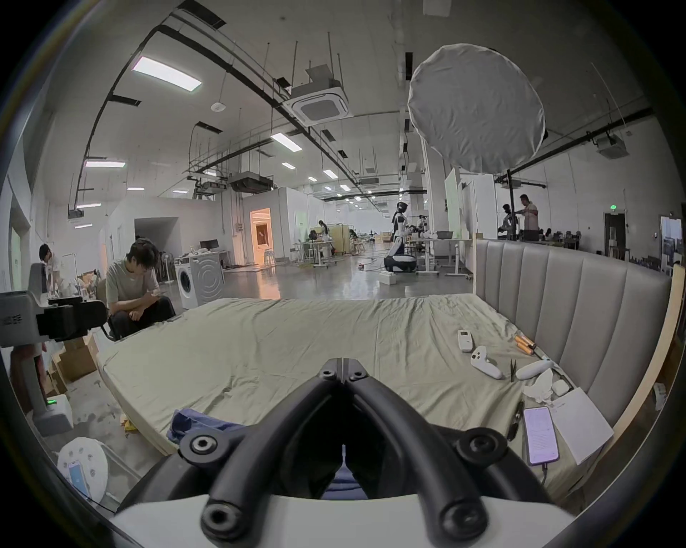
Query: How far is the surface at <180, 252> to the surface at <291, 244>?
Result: 4100 millimetres
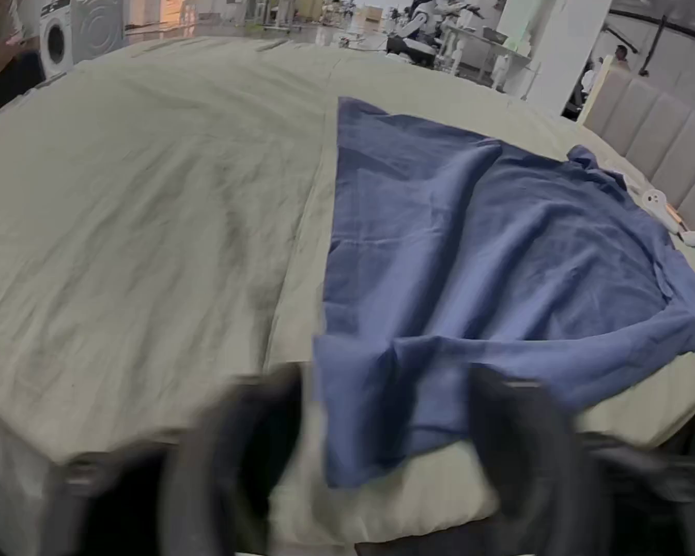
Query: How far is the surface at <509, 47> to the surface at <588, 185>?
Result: 3861 millimetres
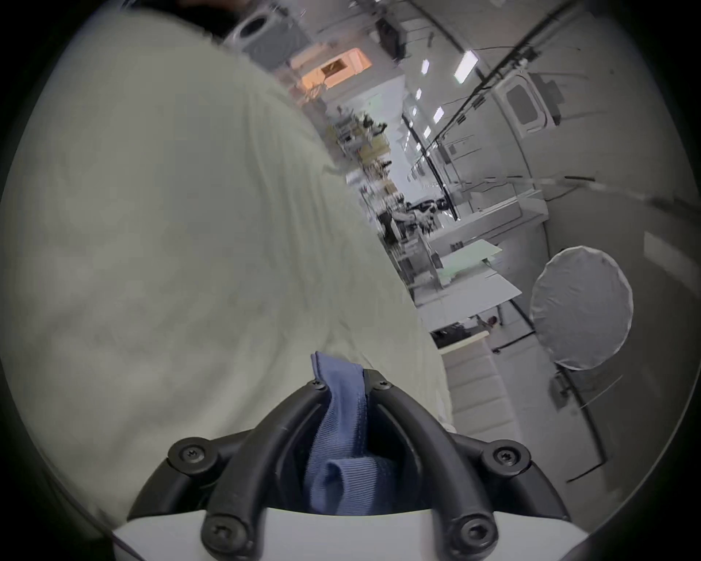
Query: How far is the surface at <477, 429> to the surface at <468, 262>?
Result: 3734 millimetres
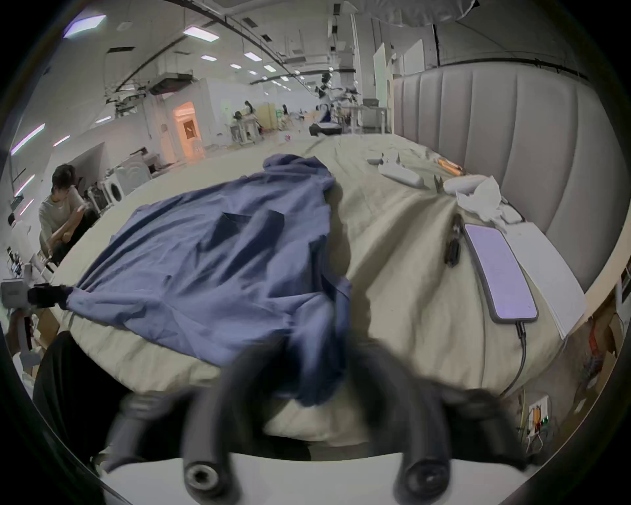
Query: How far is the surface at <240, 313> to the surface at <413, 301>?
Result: 149 millimetres
